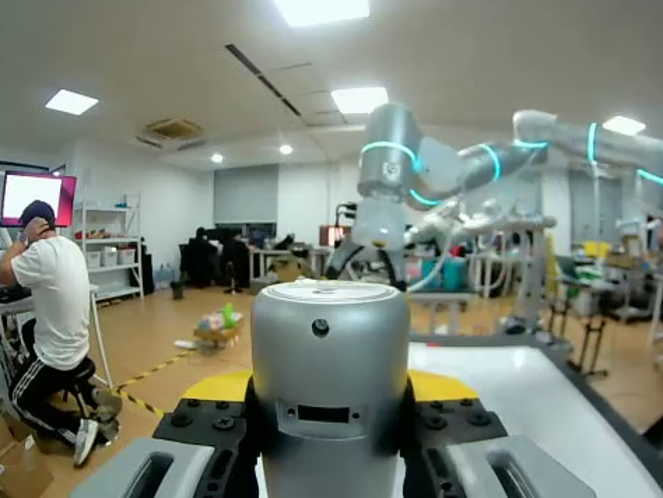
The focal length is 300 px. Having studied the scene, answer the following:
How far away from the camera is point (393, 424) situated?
77 mm

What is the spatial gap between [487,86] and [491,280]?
3264 mm

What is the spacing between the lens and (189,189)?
17.803 ft

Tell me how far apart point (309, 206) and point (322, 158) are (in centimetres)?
90.5

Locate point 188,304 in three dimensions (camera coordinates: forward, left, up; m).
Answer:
(4.024, 2.145, -0.831)

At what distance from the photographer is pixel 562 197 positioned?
3.572 m

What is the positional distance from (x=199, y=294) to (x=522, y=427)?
505.6cm

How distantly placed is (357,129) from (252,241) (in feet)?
9.694

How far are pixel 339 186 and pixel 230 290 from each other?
270.7cm

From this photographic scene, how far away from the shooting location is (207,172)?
5.840m

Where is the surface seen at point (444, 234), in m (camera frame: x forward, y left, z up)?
(1.686, -0.674, 0.087)

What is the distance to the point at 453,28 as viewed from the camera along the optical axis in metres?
1.655

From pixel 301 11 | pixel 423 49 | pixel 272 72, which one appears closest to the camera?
pixel 301 11

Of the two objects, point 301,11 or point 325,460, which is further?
point 301,11

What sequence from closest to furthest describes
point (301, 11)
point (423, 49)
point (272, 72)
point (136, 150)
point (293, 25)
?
point (301, 11), point (293, 25), point (423, 49), point (272, 72), point (136, 150)

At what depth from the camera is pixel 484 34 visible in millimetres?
1633

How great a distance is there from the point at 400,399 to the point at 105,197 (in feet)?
17.223

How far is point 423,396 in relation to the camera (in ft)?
0.260

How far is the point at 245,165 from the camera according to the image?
5.601 meters

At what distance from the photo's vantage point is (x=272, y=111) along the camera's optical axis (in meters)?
3.416

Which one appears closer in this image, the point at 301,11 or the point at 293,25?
the point at 301,11

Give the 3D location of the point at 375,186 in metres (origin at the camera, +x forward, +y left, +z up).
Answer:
(0.485, -0.074, 0.104)

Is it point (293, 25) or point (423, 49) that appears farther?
point (423, 49)
